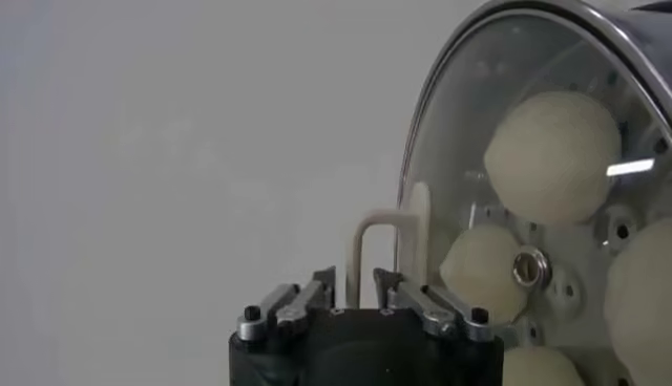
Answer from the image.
Prompt: From this vantage point, how far off is the point at column 67, row 251? Use a full sentence.
Response: The point at column 67, row 251 appears at a camera distance of 471 millimetres.

Prompt: For this image, determine the depth of the point at column 234, row 35. Use a full sentence.
Response: The distance from the camera to the point at column 234, row 35 comes out to 497 millimetres.

Prompt: depth of the point at column 200, row 52
Use a full sentence.
Response: From where the picture was taken, the point at column 200, row 52 is about 491 millimetres away.

Prompt: Not the pixel distance, the real one: how far is the point at column 106, row 336 from the point at column 40, row 303? Use a full sentence.
Response: A straight line from the point at column 106, row 336 to the point at column 40, row 303 would be 100 millimetres long.

Prompt: Find the depth of the point at column 256, row 300. Use a full sentence.
Response: The estimated depth of the point at column 256, row 300 from the camera is 483 millimetres.

